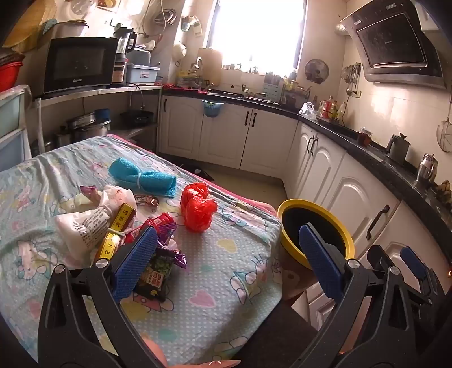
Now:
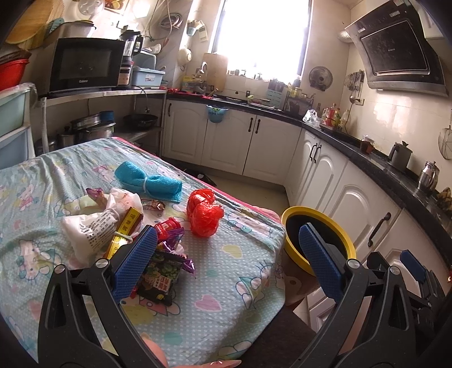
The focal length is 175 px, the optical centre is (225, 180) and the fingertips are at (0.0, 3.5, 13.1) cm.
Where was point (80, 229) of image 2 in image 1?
[73, 227]
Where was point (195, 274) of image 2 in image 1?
[188, 269]
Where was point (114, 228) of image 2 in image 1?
[107, 225]
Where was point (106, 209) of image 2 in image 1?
[99, 205]
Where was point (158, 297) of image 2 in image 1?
[151, 293]
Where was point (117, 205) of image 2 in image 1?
[110, 201]
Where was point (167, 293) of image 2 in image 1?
[160, 289]
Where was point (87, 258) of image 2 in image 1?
[81, 255]
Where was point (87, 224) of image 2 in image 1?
[80, 222]
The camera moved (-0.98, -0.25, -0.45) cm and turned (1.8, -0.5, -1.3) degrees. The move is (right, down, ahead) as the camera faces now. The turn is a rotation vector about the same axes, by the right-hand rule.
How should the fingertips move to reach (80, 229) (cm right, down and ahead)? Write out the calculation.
Match in image 1: (73, 227)
Lens distortion: too large to triangulate
Estimated depth ≈ 15.6 cm
Right of the camera ≈ -18.4 cm
Down from the camera ≈ 6.2 cm
From the fingertips = (right, down, depth) - fingertips = (-18.4, 6.2, 15.6) - (0.0, 3.5, 13.1) = (-18.4, 2.7, 2.5) cm
Between the fingers? no
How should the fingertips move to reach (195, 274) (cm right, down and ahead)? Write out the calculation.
Match in image 1: (188, 269)
Lens distortion: too large to triangulate
Estimated depth ≈ 22.9 cm
Right of the camera ≈ -4.5 cm
Down from the camera ≈ 14.0 cm
From the fingertips = (right, down, depth) - fingertips = (-4.5, 14.0, 22.9) - (0.0, 3.5, 13.1) = (-4.5, 10.5, 9.8) cm
Between the fingers? no
